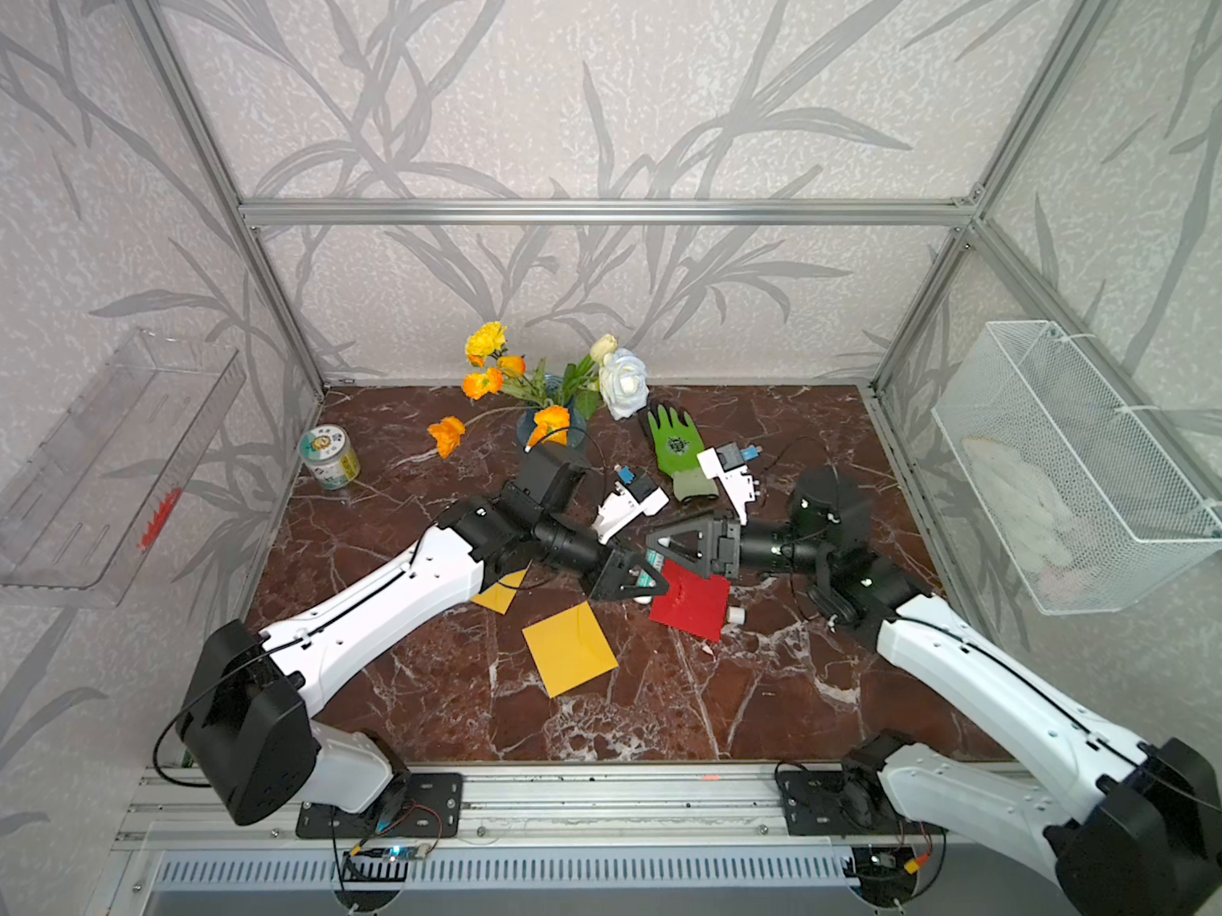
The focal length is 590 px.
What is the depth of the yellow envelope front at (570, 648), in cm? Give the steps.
Edges: (556, 614), (585, 682)
Actual span ~ 10.7 cm
Apparent span = sqrt((585 - 556)**2 + (682 - 614)**2) = 74 px
Depth = focal length * actual span / apparent span = 590 * 10.7 / 74 = 85.3 cm
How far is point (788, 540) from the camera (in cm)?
63.5
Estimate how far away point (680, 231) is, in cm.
101.6
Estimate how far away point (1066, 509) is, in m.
0.786
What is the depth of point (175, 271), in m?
0.851
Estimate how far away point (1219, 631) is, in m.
0.626
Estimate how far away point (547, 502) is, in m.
0.614
